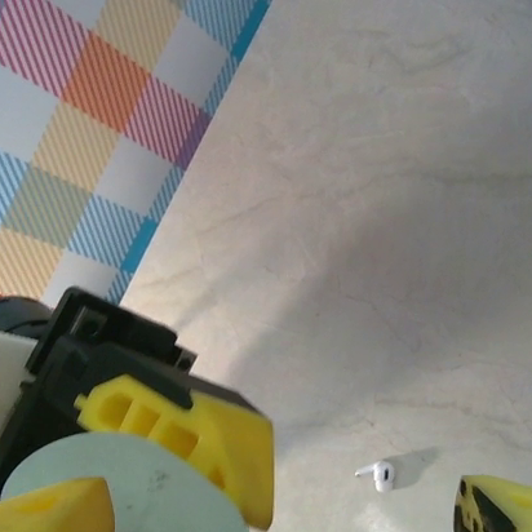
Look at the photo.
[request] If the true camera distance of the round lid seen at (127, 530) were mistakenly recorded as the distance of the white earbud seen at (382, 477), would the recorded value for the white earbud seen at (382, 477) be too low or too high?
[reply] too low
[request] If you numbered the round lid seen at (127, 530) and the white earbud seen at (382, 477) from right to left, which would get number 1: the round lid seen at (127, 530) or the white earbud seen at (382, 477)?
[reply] the white earbud
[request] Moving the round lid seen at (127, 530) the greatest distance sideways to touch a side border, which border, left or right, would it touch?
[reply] right
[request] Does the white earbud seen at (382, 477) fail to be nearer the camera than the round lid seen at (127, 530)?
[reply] yes
